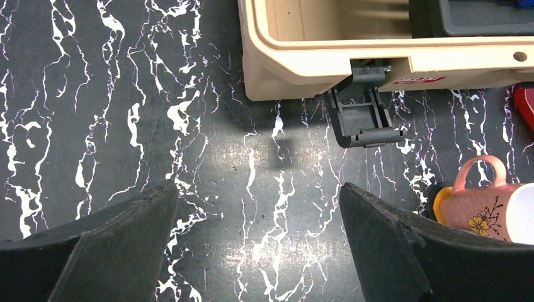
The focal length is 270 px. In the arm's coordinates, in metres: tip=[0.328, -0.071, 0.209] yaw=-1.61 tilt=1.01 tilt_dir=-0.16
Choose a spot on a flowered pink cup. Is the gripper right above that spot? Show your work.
Flowered pink cup: pixel (490, 210)
Where the gripper would land: (229, 186)
Offset right in the picture ≈ 0.284 m
Offset up in the picture ≈ -0.026 m
Picture right, in the arm's axes = (cos(yaw), sin(yaw)) = (cos(-1.61), sin(-1.61)) = (-0.039, -0.999)
Picture up, in the arm's axes = (-sin(yaw), cos(yaw)) = (0.999, -0.039)
Move = offset right * picture right + offset up * picture up = 0.284 * (-0.039, -0.999) + (-0.026) * (0.999, -0.039) = (-0.037, -0.283) m
New position = tip + move = (0.328, -0.071) + (-0.037, -0.283) = (0.291, -0.354) m
Distance to move = sqrt((-0.037)^2 + (-0.283)^2) = 0.285 m
Lined up (within 0.02 m)? 0.285 >= 0.02, so no
